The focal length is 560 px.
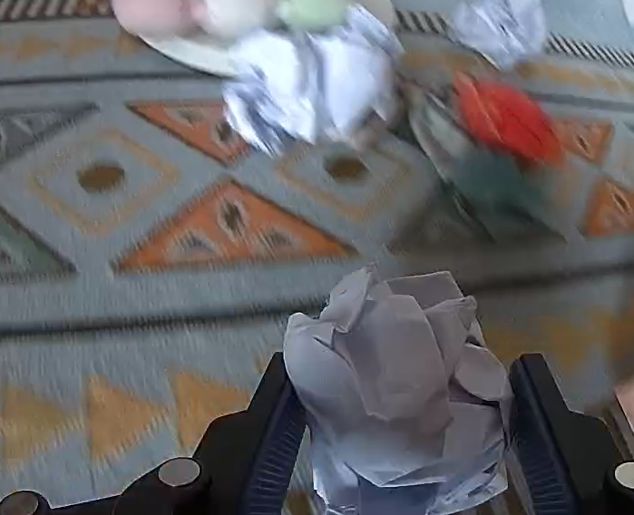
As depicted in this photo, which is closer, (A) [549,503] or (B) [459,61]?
(A) [549,503]

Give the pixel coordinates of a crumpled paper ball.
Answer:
[397, 400]

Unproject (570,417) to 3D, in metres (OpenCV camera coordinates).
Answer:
(0.044, 0.029, 0.089)

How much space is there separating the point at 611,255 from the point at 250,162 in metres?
0.169

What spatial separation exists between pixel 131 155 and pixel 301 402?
14.4cm

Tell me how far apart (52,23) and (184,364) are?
0.208m

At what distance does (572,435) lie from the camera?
85 millimetres

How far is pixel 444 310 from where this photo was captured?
109 millimetres

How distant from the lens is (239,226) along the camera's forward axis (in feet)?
0.659

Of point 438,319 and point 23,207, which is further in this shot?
point 23,207

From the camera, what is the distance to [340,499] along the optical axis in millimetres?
108

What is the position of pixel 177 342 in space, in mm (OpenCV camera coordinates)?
(-43, 26, 167)

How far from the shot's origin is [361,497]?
105mm

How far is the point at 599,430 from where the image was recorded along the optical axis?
85 mm

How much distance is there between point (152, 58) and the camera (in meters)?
0.253

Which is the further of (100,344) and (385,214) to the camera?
(385,214)

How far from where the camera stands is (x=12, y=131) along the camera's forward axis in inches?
8.07

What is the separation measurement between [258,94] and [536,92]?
0.194 meters
